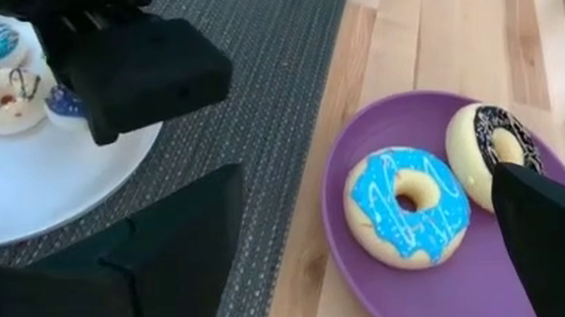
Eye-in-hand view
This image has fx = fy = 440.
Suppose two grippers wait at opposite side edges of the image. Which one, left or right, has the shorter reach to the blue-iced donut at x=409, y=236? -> right
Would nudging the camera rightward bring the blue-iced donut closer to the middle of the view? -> yes
